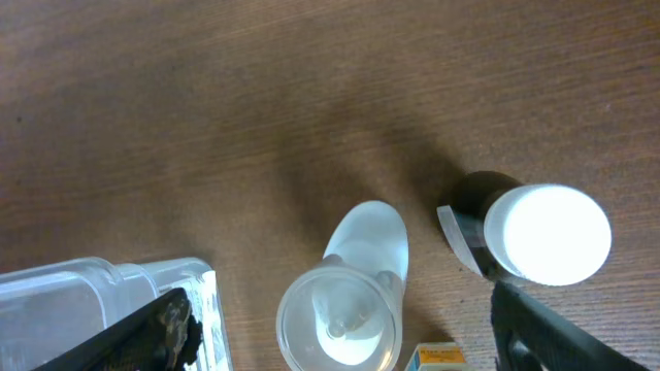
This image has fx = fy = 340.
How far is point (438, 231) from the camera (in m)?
0.208
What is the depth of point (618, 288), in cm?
18.8
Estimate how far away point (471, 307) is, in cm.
20.1
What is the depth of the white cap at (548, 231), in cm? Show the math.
Physical size ≈ 2.9 cm
Edges: (548, 184), (548, 284)
Apparent size = 284 - 184 = 100 px
Distance = focal length · physical size / apparent size = 340 · 2.9 / 100 = 9.9 cm
